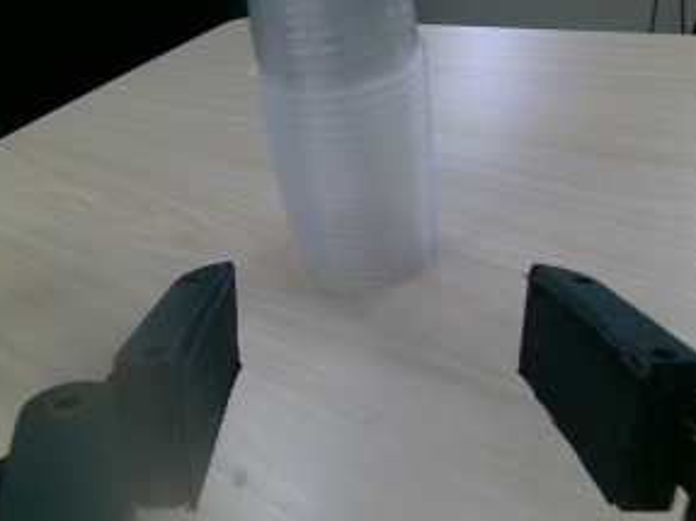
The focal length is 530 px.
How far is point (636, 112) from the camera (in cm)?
32.9
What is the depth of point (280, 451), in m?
0.190
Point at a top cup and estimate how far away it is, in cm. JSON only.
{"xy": [333, 25], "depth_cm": 17.3}
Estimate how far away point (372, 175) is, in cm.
20.3
